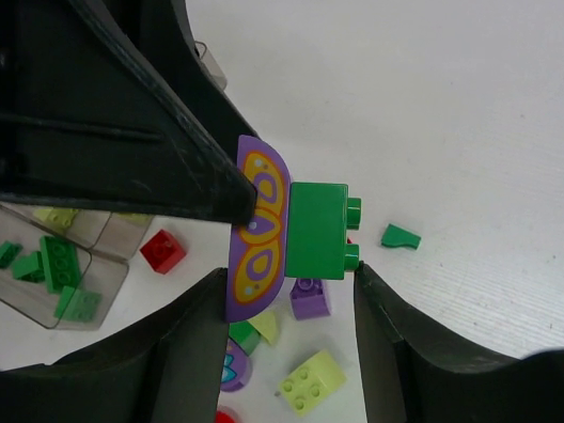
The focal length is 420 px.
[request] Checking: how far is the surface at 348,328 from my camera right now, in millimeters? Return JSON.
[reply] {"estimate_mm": 376}
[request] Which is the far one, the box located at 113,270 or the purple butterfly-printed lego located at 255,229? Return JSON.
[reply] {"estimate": "box"}
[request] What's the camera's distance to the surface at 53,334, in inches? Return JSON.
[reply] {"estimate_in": 17.8}
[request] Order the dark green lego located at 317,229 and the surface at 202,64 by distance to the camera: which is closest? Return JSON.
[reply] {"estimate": "dark green lego located at 317,229"}
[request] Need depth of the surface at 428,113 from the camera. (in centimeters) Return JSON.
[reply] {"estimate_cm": 41.9}
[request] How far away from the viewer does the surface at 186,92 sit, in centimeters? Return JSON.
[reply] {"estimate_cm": 20.5}
